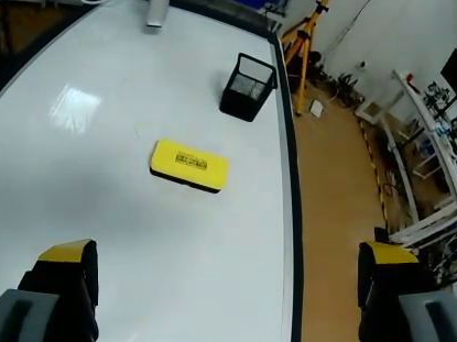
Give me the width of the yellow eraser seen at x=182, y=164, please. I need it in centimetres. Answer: 5.3 centimeters
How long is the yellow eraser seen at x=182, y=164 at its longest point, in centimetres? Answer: 11.0 centimeters
